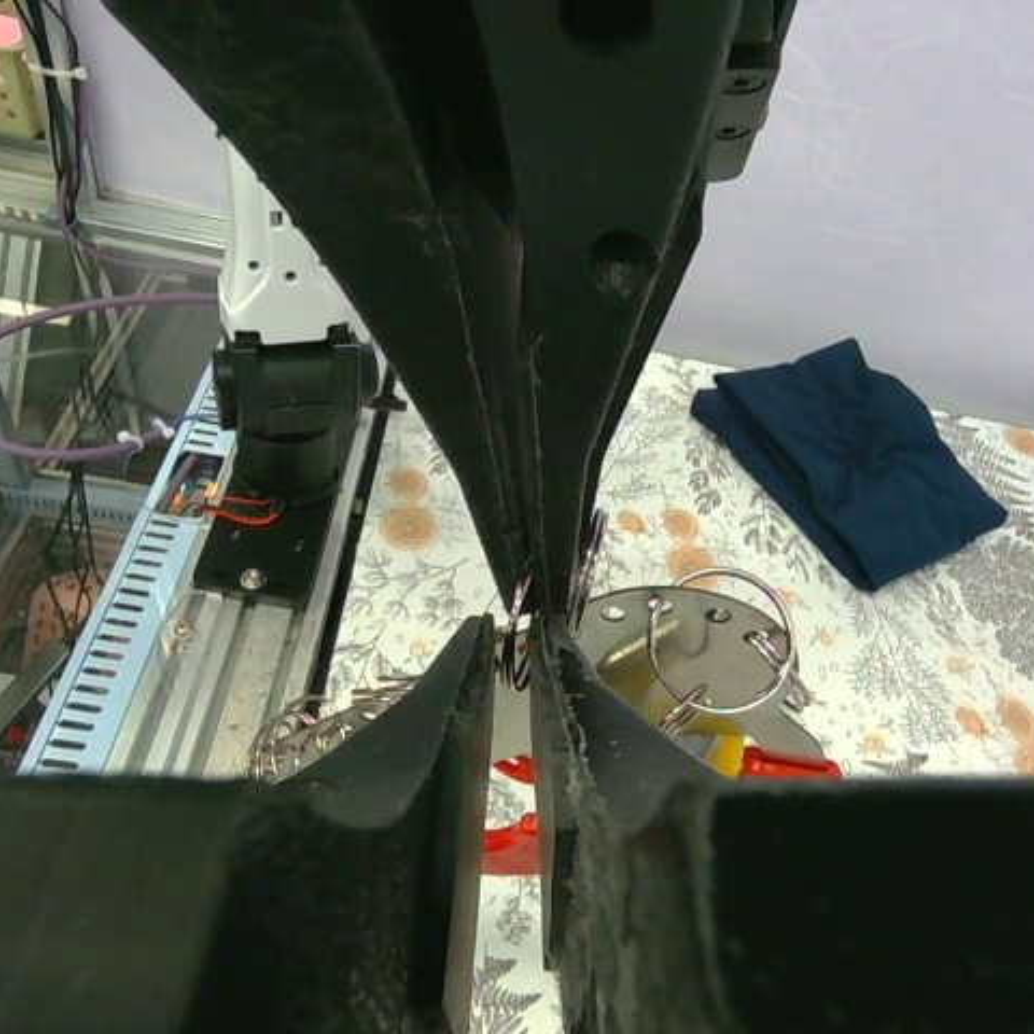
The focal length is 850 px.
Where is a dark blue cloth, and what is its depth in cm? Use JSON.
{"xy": [834, 436], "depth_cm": 67.7}
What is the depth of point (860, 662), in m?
0.573
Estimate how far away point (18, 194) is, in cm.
72.6
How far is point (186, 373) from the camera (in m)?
0.635
